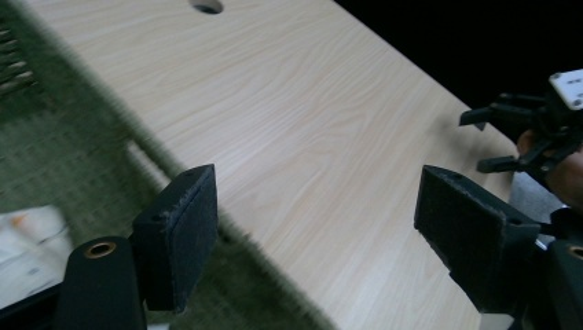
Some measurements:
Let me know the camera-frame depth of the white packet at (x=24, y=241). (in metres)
0.180 m
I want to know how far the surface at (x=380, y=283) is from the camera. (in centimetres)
29.0 cm
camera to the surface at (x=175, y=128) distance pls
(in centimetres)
30.6 cm
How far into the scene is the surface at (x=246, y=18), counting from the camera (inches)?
17.8 in
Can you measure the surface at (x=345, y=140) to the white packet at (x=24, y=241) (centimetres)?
31.8 cm
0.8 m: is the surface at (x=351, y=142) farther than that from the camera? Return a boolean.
false
